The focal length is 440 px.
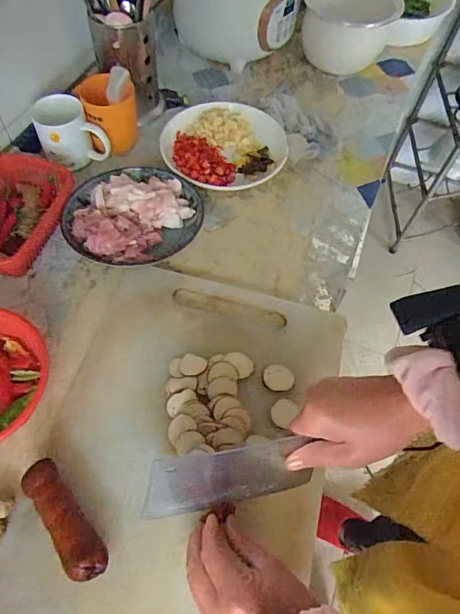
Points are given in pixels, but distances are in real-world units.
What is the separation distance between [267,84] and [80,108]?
0.405m

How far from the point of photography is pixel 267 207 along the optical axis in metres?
0.696

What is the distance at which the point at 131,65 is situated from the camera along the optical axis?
2.279 feet

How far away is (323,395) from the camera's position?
370mm

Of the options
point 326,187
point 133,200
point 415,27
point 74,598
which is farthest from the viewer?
point 415,27

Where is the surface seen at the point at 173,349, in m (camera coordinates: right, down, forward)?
(-0.071, 0.053, 0.537)

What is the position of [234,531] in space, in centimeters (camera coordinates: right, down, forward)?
(0.3, 21.0, 41.1)

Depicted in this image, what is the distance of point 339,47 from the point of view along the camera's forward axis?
856 millimetres

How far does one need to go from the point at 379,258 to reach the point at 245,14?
1.080 meters

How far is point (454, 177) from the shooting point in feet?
5.007

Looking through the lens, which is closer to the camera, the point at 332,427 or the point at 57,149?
the point at 332,427

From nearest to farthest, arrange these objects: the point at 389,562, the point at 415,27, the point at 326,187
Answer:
the point at 389,562, the point at 326,187, the point at 415,27

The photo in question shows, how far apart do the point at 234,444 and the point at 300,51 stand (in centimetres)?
81.7

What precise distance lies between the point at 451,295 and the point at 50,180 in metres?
0.556

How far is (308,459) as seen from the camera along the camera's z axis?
1.268ft

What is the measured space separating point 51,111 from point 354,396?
0.614m

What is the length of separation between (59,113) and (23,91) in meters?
0.134

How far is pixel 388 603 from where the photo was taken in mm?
433

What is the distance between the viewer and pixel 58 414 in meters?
0.498

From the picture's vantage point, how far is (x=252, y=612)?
339mm

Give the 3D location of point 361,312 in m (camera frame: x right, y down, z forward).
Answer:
(0.515, 0.021, 1.762)

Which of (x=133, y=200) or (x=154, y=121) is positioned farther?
(x=154, y=121)

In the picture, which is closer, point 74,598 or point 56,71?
point 74,598
